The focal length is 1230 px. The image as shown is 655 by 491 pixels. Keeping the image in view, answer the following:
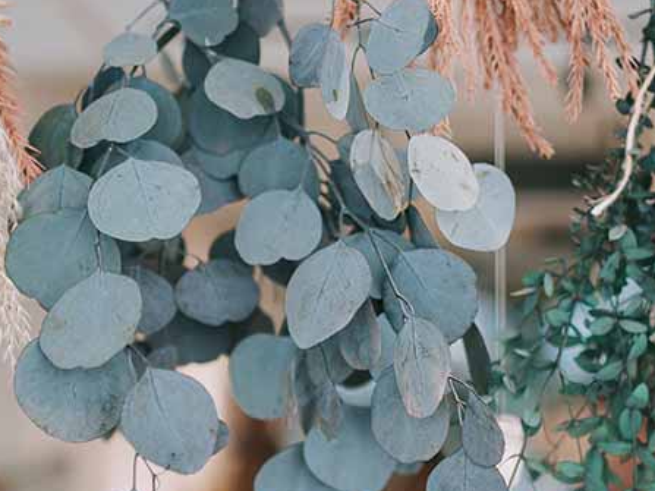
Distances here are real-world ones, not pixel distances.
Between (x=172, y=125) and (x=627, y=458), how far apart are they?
0.41m

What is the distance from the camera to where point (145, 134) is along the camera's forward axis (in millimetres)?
872

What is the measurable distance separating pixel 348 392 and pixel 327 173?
0.81 feet

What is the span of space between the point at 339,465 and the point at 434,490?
0.25 ft

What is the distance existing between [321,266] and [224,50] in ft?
0.83

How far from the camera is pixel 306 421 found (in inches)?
35.3

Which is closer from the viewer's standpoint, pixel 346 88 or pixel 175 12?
pixel 346 88

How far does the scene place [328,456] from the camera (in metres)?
0.82

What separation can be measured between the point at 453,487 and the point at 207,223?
4881 millimetres

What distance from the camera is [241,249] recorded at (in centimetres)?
80

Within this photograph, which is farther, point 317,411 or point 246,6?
point 246,6

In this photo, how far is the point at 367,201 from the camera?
82cm

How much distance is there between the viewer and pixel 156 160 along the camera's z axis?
83 centimetres

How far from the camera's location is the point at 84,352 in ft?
2.46

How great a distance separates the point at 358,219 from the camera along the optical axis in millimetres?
846

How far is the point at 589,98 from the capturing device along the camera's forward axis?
4171mm

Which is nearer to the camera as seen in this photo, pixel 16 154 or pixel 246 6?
pixel 16 154

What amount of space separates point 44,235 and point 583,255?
0.39 meters

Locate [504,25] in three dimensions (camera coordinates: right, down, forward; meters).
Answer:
(0.13, -0.16, 0.89)

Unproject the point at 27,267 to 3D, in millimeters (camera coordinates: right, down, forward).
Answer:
(-183, 14, 774)

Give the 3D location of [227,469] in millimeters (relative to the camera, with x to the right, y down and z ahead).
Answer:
(-431, 978, 5377)
